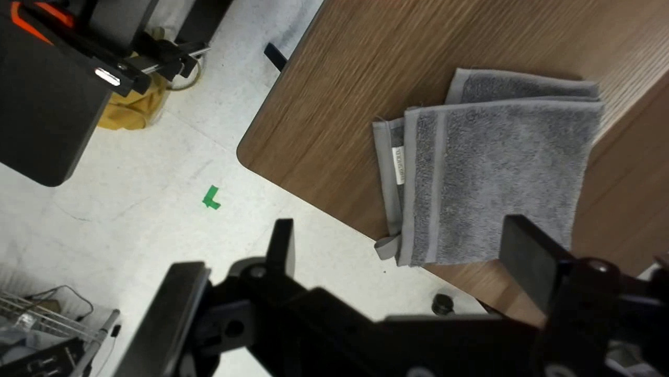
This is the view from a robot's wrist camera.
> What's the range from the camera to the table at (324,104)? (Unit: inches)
About 13.8 in.
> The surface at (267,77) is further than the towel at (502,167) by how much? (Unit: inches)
26.7 in more distance.
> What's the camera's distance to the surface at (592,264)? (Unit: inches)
It's roughly 4.6 in from the lens.
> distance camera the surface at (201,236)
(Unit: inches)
About 49.0 in.
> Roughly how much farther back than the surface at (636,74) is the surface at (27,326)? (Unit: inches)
36.0 in behind.
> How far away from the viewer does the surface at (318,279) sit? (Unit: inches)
Estimated at 52.8 in.
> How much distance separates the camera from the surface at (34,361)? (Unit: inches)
About 44.4 in.
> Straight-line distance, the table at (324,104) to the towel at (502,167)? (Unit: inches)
Just about 7.1 in.
